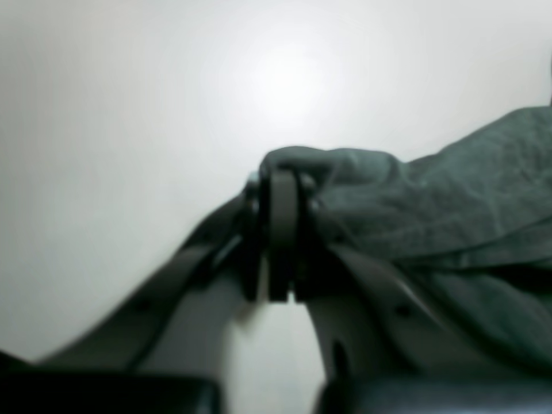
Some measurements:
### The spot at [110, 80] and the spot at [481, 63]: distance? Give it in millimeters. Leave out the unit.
218

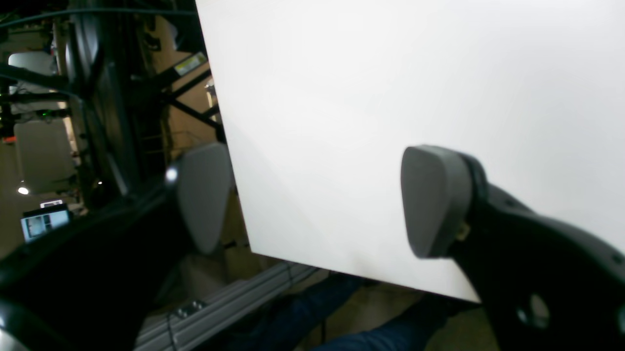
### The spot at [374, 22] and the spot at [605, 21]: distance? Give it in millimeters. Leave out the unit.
122

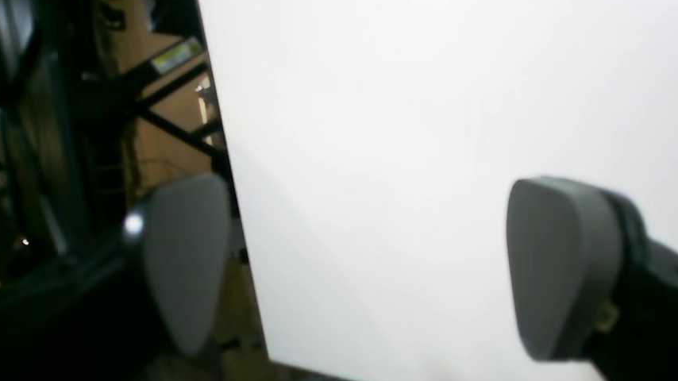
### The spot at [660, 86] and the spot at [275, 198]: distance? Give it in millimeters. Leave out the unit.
266

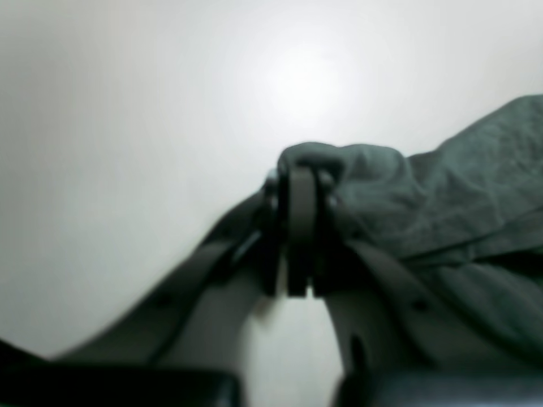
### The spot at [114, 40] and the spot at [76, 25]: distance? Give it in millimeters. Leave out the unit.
16

